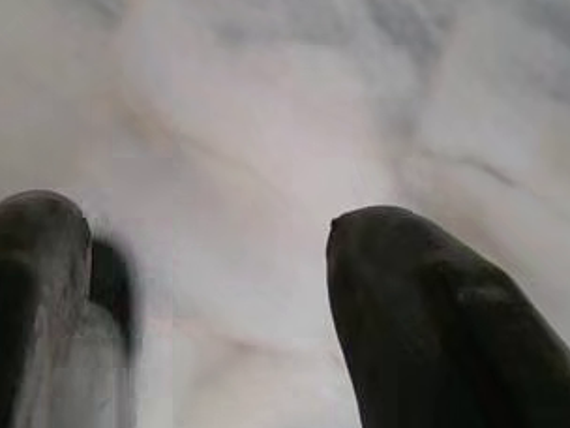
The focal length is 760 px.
Looking through the camera, the spot at pixel [561, 361] is about 6.8cm away.
Looking through the camera, the spot at pixel [552, 62] is about 71.0cm away.
Looking through the camera, the spot at pixel [194, 203] is about 65.1cm away.
